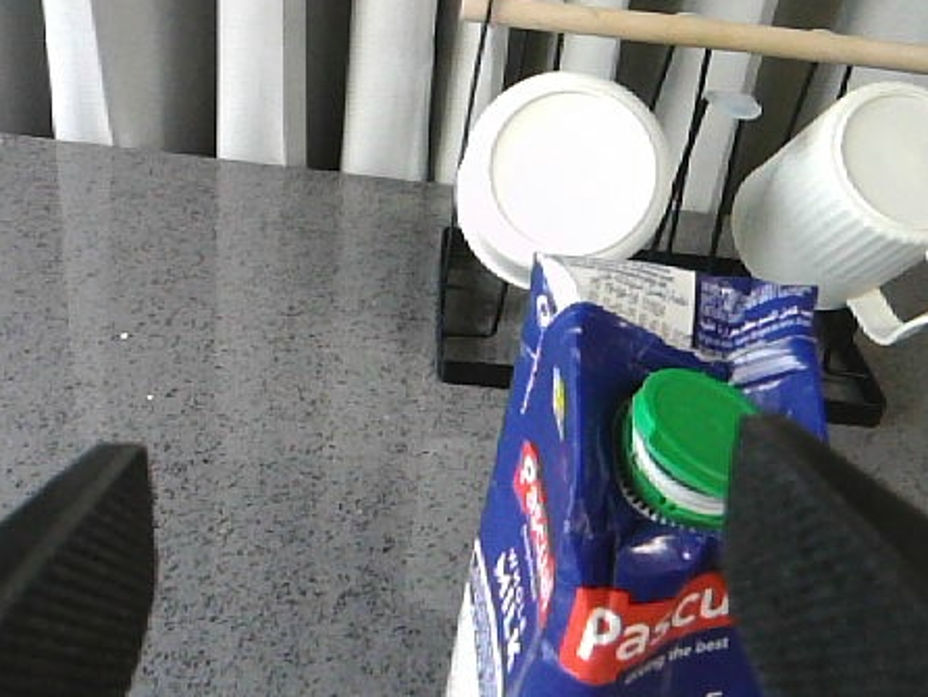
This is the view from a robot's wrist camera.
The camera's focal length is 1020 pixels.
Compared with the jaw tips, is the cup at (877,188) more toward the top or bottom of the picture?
top
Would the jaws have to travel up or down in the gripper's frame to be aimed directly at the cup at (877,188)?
down
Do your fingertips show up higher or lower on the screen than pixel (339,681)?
higher
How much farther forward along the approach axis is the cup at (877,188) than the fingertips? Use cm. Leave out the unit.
30.4
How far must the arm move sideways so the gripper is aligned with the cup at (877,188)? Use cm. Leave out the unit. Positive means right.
17.4
